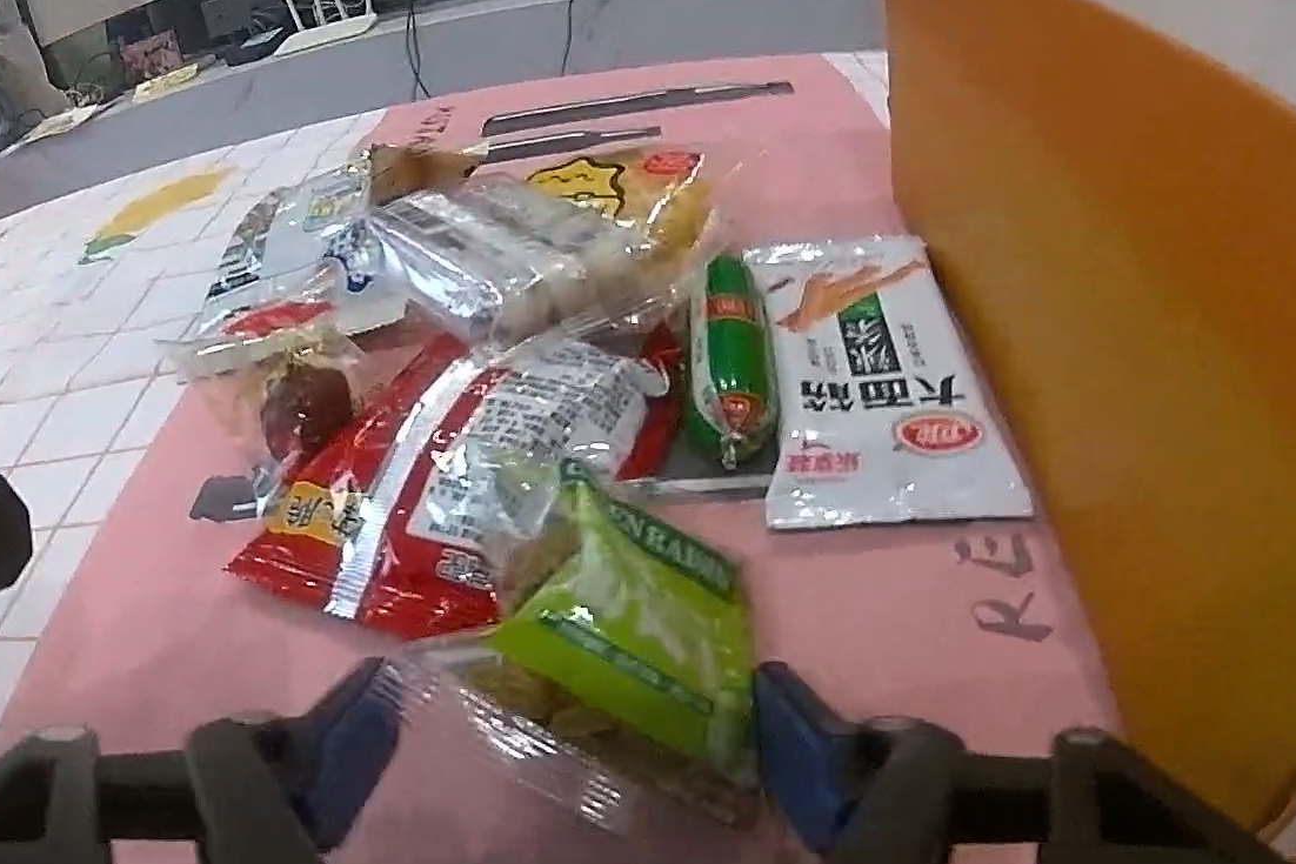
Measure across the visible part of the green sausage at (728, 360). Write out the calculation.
Physical span ≈ 2.1 cm
Opposite edges: (689, 360), (773, 360)
Apparent span = 773 − 689 = 84 px
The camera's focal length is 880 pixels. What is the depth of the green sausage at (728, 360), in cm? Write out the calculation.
Depth = focal length × physical span / apparent span = 880 × 2.1 / 84 = 22.0 cm
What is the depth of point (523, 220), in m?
0.244
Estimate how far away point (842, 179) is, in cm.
33.7
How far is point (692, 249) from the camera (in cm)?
27.1
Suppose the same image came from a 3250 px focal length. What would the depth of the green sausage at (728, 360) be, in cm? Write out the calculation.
Depth = focal length × physical span / apparent span = 3250 × 2.1 / 84 = 81.2 cm
